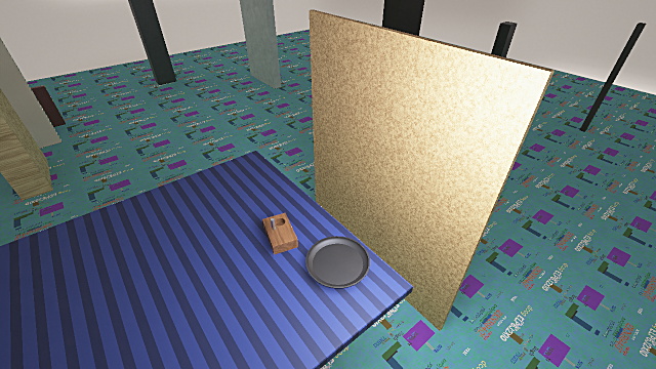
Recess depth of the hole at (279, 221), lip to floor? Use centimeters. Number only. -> 1.8
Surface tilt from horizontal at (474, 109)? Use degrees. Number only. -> 90
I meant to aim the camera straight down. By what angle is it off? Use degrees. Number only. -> 52
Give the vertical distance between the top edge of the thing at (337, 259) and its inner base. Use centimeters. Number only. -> 1.3
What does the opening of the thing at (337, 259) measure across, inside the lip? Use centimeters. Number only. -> 17.8
